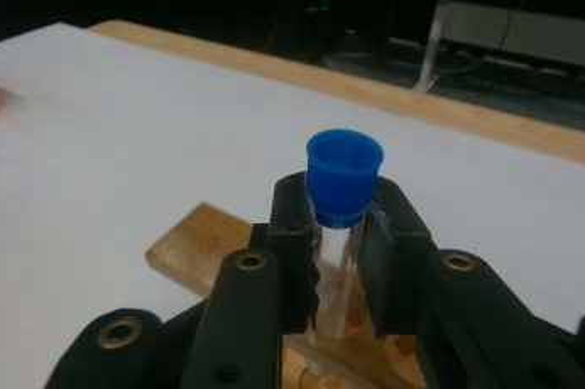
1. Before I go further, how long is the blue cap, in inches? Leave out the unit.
0.8
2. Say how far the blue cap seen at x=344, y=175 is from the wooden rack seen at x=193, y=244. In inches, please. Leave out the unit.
3.9
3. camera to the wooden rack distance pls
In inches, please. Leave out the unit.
5.8
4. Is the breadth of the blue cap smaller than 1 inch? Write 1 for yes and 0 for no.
1
